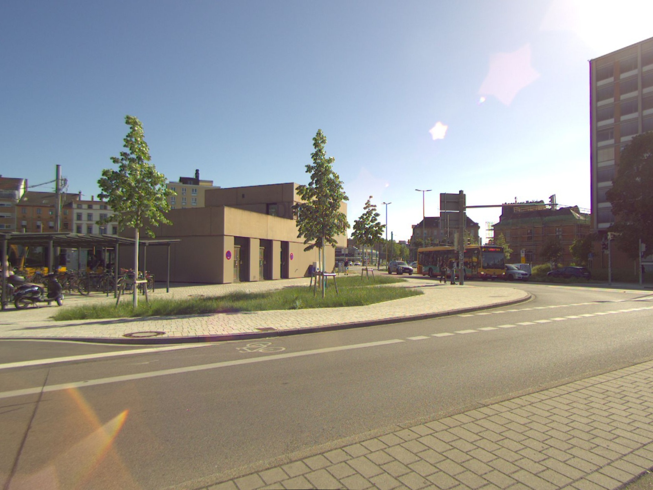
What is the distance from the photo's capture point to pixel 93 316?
1066cm

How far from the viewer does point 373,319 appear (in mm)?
9626

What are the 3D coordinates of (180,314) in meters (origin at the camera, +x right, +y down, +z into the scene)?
(-3.95, 1.80, 10.70)

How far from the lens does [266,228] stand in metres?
28.9

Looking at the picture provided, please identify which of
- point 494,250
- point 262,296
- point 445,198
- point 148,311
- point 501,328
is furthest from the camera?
point 494,250

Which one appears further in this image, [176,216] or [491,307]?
[176,216]

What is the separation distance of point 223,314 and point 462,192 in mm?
22184

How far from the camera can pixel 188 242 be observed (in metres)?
25.1

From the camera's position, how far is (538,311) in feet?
37.2

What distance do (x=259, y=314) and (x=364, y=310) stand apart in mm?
2865

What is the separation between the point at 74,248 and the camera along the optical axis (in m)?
24.1

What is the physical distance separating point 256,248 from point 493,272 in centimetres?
2093

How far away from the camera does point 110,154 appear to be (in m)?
11.8

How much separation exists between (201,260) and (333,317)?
56.0 feet

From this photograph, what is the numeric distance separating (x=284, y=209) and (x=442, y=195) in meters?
12.5

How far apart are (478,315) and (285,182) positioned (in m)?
24.5

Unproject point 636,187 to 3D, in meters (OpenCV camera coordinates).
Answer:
(39.37, -7.05, 52.69)

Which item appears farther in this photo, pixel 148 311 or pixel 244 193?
pixel 244 193

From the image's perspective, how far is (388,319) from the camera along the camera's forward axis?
9.89 meters

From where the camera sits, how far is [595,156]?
75.8 m

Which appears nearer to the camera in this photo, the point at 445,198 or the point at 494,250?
the point at 445,198

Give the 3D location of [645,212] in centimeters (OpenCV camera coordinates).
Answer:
(3807, -376, 4945)

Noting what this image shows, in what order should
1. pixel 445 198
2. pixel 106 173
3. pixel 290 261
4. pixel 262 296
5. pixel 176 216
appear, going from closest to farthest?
1. pixel 106 173
2. pixel 262 296
3. pixel 176 216
4. pixel 445 198
5. pixel 290 261
